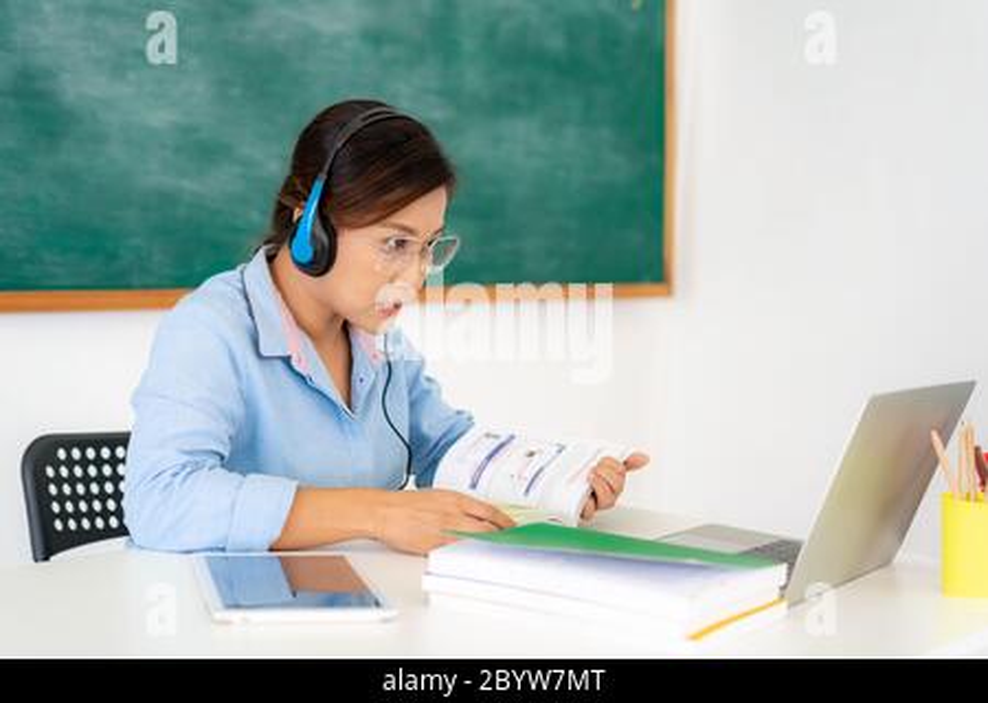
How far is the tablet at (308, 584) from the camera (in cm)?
111.8
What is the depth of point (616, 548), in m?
1.098
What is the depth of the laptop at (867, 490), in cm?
116.0
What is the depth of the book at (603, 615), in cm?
105.5
